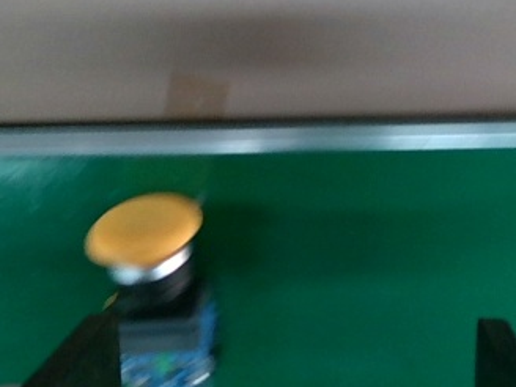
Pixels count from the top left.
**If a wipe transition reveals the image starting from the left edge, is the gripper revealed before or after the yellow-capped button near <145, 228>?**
After.

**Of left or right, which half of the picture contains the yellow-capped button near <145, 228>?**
Left.

